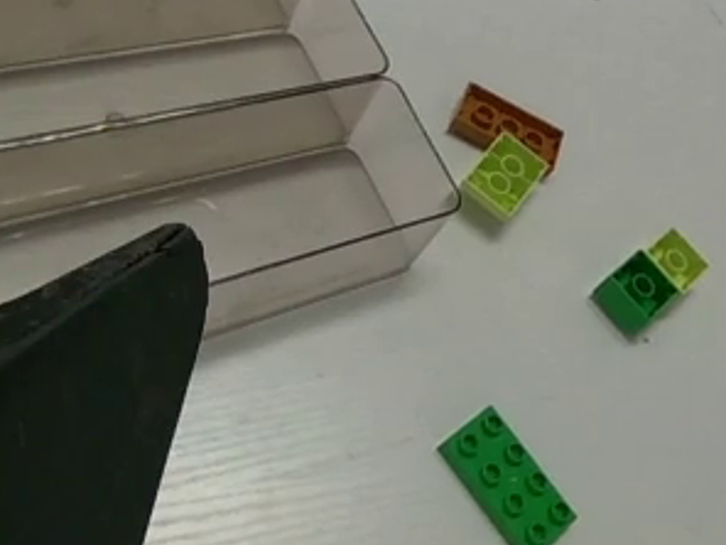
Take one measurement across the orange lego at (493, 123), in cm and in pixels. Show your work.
Real size ≈ 6.6 cm
Endpoints: (457, 105), (558, 156)
Size in the image = √((558 − 457)² + (156 − 105)²) = 113 px
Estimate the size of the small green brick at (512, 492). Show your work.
Real size ≈ 6.2 cm
Endpoints: (463, 428), (552, 543)
Size in the image = √((552 − 463)² + (543 − 428)²) = 145 px
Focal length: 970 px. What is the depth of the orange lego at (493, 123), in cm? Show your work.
Distance from the camera = focal length × real size / size in the image = 970 × 6.6 / 113 = 56.7 cm
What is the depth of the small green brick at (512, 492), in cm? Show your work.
Distance from the camera = focal length × real size / size in the image = 970 × 6.2 / 145 = 41.5 cm
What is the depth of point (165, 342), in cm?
13.3
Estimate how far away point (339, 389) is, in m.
0.43
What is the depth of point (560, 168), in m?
0.57
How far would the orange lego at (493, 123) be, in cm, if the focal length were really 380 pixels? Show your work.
Distance from the camera = focal length × real size / size in the image = 380 × 6.6 / 113 = 22.2 cm
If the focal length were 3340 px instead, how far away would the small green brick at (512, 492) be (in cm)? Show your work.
Distance from the camera = focal length × real size / size in the image = 3340 × 6.2 / 145 = 142.8 cm
